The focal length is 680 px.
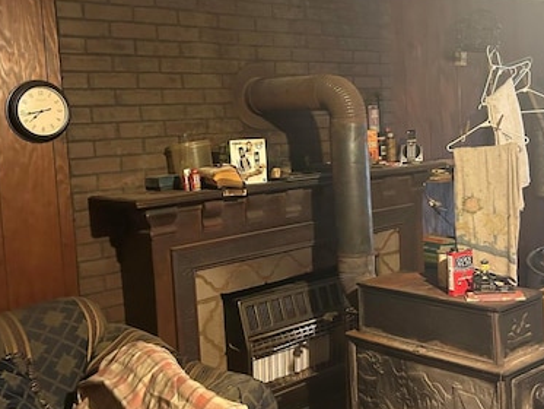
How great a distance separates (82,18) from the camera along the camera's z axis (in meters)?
2.84

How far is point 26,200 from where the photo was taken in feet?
9.12

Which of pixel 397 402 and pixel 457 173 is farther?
pixel 457 173

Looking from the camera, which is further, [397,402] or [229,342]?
[229,342]

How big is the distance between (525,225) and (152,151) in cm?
281

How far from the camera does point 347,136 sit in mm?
2903

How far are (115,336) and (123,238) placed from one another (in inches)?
18.2

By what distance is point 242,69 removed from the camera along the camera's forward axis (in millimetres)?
3294

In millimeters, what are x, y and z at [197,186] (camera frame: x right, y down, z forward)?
(-310, -79, 2902)

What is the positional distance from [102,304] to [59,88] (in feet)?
3.00

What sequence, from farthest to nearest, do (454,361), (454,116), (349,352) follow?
(454,116) > (349,352) > (454,361)

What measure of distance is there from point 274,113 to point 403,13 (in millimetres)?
1181

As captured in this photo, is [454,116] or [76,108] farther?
[454,116]

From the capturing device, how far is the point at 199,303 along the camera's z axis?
2962mm

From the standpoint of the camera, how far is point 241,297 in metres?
3.08

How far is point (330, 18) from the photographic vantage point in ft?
11.9

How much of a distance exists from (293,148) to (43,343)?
1.58 m

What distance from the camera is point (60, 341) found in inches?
99.1

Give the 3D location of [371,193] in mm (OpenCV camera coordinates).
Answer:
(484, -54, 3290)

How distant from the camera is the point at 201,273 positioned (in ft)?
9.70

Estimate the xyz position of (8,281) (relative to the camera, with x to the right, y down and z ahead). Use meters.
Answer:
(-1.02, 0.29, 2.78)

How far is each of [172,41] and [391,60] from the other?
141 centimetres

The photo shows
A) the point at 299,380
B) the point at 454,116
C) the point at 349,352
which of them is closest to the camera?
the point at 349,352
